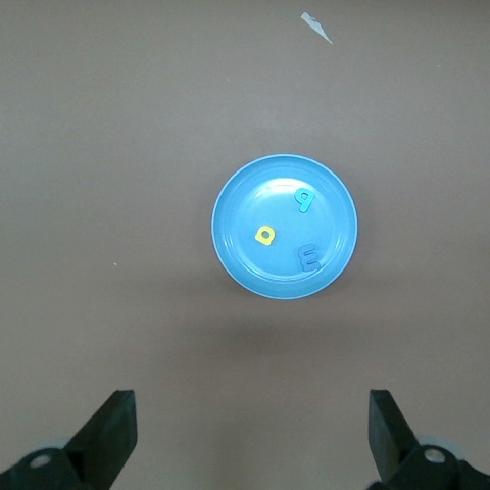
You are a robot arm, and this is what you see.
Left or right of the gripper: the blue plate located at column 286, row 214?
Right.
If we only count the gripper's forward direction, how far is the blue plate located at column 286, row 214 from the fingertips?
40.1 cm.
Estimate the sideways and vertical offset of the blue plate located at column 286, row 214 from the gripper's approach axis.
Right: 2.0 cm, up: 7.6 cm.
